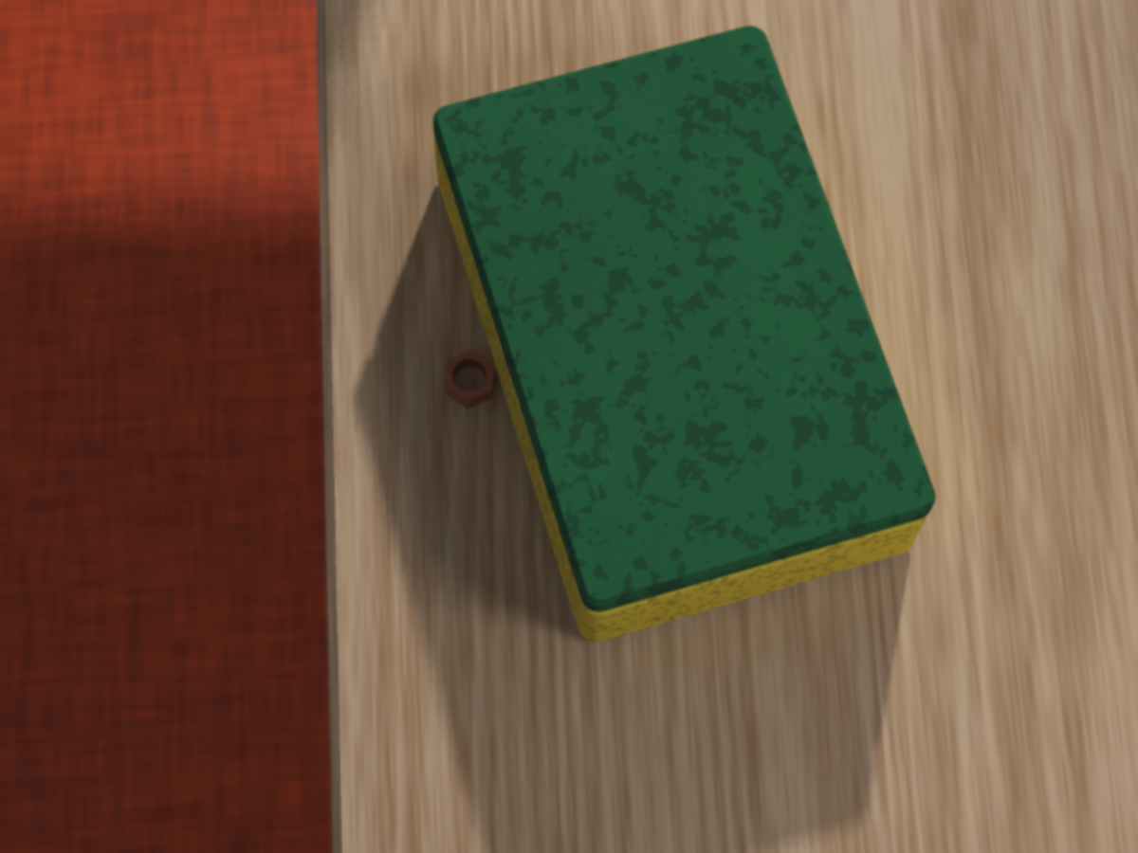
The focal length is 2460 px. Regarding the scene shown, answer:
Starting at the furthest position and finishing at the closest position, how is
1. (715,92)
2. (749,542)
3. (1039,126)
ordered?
(1039,126) → (715,92) → (749,542)

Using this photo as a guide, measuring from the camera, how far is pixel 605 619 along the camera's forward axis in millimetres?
460

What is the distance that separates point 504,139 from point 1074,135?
12.4 cm

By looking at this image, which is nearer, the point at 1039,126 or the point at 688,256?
the point at 688,256

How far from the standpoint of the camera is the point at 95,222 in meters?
1.259

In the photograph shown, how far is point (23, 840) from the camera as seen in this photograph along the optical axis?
1.155 meters

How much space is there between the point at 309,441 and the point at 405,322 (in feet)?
2.398

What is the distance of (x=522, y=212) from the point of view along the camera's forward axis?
475mm

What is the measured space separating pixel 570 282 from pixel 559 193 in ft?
0.061

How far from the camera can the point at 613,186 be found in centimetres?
47.7

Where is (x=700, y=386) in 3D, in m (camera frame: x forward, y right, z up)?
(0.464, 0.025, 0.008)

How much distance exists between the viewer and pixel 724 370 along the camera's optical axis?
465mm

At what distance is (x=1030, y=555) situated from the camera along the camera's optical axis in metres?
0.485

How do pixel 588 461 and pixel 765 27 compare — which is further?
pixel 765 27

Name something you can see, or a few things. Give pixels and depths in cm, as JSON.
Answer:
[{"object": "sponge", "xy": [678, 333], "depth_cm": 46.7}]

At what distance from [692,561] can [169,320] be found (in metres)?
0.825

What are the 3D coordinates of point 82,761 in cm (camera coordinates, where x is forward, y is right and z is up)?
(116.8, -23.0, -15.9)

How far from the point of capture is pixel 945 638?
1.571 ft
